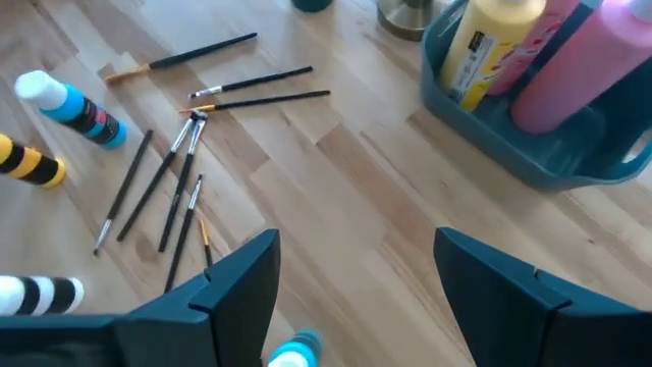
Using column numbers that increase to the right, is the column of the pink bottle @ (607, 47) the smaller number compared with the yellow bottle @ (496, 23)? No.
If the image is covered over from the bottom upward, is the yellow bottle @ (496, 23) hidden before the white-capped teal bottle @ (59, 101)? No.
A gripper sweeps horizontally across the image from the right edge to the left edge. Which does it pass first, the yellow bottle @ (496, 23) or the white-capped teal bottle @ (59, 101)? The yellow bottle.
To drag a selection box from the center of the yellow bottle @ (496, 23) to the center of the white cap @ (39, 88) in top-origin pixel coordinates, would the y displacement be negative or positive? Positive.
